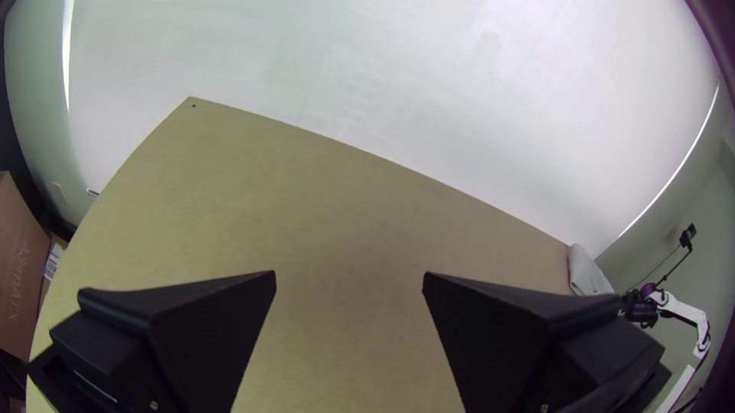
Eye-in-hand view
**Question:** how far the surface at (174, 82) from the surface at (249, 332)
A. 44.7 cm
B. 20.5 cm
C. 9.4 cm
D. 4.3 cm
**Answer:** A

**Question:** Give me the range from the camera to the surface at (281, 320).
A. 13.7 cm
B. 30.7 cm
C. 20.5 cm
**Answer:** C

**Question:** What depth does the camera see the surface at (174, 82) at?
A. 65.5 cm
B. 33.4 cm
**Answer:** B

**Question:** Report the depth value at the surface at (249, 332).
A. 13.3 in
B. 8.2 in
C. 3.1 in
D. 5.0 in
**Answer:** C

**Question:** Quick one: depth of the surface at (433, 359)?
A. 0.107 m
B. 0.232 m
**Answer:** B

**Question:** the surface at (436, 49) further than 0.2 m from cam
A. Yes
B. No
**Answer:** A

